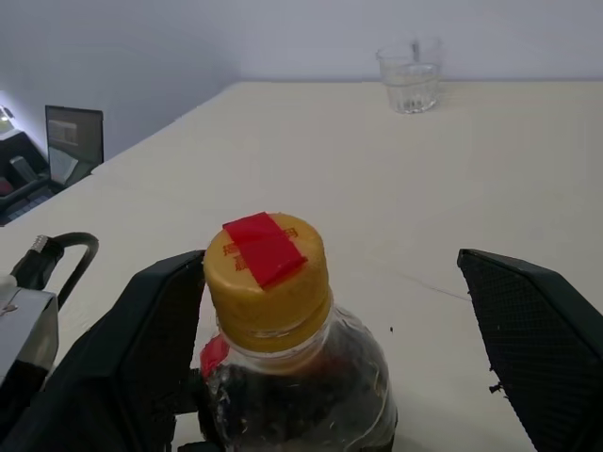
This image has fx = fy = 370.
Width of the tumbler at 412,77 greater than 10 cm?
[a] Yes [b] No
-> b
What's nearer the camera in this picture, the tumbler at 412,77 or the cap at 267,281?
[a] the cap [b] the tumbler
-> a
